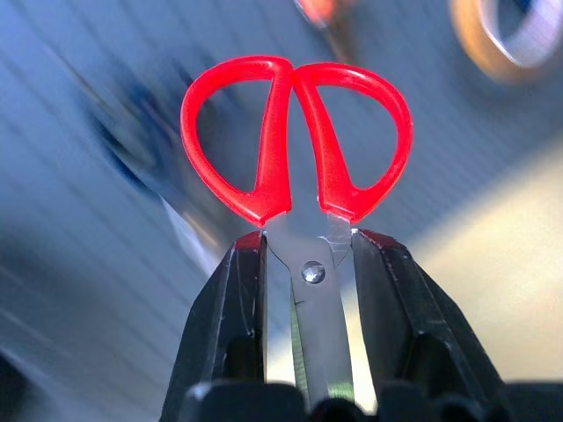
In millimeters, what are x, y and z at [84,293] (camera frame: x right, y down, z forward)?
(-151, 61, 265)

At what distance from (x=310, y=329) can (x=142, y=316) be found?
0.245m

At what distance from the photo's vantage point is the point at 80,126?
0.214 meters

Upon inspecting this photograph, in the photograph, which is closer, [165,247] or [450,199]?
[165,247]

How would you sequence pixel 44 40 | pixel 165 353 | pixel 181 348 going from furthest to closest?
pixel 165 353
pixel 44 40
pixel 181 348

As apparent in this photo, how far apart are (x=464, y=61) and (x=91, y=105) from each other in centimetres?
29.1

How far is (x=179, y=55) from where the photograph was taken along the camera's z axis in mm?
215

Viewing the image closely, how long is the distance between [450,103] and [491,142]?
7.7 centimetres

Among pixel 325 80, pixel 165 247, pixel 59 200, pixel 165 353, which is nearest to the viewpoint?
pixel 325 80

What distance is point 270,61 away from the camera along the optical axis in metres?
0.130

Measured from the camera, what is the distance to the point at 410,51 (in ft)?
0.884

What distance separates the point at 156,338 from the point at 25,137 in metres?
0.191

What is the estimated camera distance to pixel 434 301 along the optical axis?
2.80 inches

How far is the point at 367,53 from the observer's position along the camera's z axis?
257 mm

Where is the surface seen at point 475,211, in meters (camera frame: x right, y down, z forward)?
(0.206, -0.003, 0.361)

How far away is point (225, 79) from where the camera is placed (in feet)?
0.438

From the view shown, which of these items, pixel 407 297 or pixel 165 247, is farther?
pixel 165 247

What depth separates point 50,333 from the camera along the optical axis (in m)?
0.271

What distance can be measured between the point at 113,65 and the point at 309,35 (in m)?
0.129

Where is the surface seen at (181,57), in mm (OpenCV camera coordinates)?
(-62, -99, 216)

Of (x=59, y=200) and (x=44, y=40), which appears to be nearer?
(x=44, y=40)

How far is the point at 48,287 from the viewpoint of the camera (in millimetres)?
254

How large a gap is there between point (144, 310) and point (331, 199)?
9.43 inches
